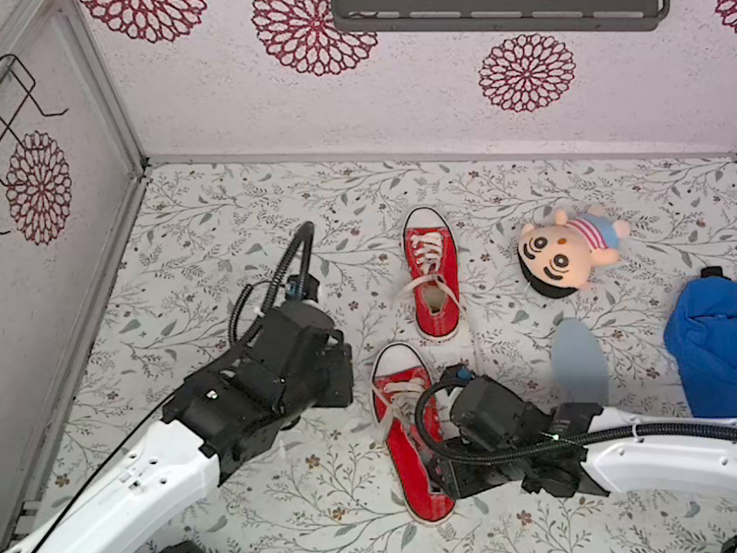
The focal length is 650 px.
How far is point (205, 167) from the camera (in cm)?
122.7
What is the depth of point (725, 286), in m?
1.02
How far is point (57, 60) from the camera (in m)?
1.03
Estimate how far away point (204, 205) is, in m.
1.17
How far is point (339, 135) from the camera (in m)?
1.25
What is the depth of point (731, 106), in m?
1.20
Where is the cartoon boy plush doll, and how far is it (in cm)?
(557, 256), 99.2 cm
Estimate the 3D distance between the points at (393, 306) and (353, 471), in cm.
26.1
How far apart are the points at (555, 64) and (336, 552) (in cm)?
83.8
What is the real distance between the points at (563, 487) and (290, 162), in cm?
81.9
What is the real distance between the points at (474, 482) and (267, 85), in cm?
75.2
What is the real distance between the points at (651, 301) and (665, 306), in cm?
2.4
